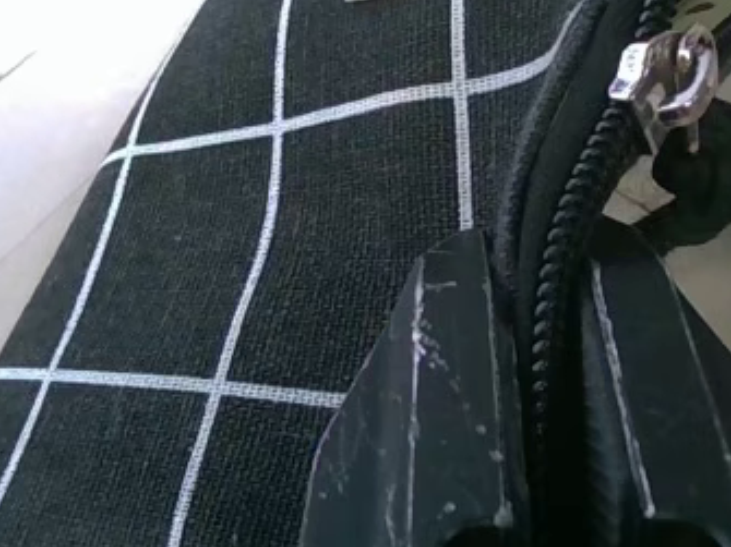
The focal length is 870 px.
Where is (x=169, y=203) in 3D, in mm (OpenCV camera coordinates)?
(-34, -12, 151)

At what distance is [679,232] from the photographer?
109 mm

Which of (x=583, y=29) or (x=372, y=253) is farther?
(x=372, y=253)

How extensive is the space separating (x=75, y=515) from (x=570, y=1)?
0.318ft

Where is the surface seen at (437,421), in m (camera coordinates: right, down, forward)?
(0.005, 0.011, 0.062)

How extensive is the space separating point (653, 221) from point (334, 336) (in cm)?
4.3

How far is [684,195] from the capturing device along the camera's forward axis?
3.98 inches

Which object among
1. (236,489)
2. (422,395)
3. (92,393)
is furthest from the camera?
(92,393)

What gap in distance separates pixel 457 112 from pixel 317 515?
0.062 meters

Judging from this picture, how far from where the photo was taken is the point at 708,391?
0.209ft

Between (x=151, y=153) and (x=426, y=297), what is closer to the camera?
(x=426, y=297)

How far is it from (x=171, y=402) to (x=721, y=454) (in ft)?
0.271

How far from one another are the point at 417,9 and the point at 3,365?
0.097 metres

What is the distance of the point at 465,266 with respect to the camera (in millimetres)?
76

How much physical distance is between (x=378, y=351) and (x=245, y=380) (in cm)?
4.8

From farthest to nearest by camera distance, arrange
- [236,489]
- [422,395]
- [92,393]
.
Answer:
[92,393], [236,489], [422,395]

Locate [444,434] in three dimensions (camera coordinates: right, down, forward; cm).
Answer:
(0.6, 1.1, 6.2)

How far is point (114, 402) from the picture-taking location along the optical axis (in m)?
0.133

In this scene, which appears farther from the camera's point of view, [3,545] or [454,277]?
[3,545]

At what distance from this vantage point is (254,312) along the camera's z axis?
122 millimetres

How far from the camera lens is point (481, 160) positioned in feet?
0.338

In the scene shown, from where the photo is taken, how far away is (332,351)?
0.360ft

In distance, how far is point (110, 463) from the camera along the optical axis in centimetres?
12.7
